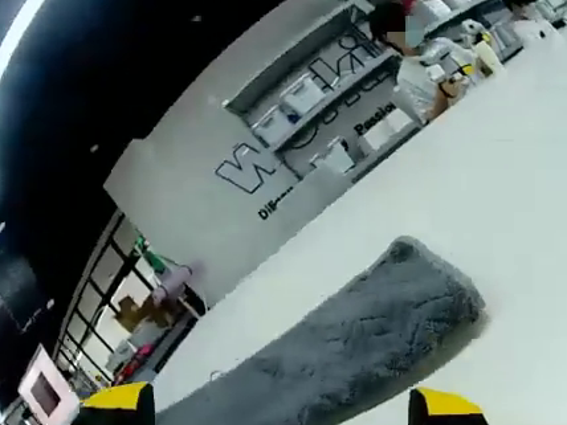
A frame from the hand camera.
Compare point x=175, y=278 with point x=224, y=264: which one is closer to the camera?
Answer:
point x=175, y=278
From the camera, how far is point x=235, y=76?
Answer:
2.70 m
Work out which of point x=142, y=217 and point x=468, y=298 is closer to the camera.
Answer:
point x=468, y=298
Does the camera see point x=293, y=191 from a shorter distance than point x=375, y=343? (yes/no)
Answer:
no
